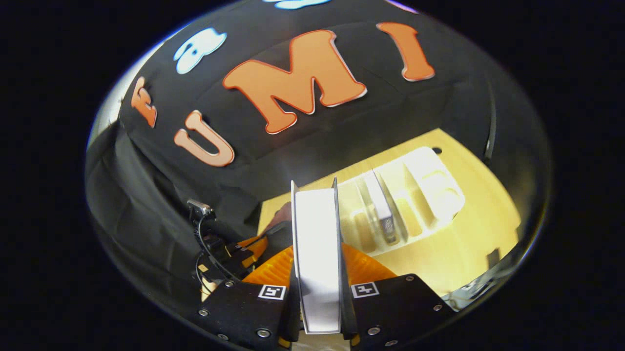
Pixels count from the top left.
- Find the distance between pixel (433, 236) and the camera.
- 38.0 centimeters
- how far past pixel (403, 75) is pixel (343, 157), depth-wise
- 34.6 centimeters
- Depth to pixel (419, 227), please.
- 43.3 centimeters
